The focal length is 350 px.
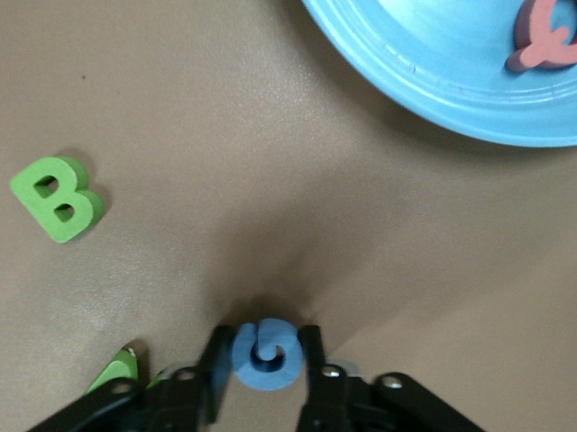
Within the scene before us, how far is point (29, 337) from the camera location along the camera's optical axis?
154 mm

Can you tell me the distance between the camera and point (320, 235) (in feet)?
0.488

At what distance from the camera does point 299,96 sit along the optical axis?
0.451 ft

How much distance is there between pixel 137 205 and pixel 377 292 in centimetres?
10.9

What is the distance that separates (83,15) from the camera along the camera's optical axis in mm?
131

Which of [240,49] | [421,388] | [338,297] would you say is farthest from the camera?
[338,297]

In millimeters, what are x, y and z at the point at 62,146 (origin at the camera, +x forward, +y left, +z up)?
(139, 92, 29)

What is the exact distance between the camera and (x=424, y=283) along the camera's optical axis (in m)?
0.154

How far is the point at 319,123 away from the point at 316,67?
0.022 meters

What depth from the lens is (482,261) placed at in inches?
6.00

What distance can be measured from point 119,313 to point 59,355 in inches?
1.37

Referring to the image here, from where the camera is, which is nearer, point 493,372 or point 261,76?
point 261,76

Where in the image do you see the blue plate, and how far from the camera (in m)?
[450, 63], 0.132 m

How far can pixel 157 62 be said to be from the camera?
5.29 inches

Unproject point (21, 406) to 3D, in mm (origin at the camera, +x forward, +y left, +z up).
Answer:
(160, 124, -87)

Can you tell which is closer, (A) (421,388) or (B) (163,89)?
(A) (421,388)

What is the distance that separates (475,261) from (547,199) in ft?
0.130

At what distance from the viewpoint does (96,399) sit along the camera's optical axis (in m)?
0.102
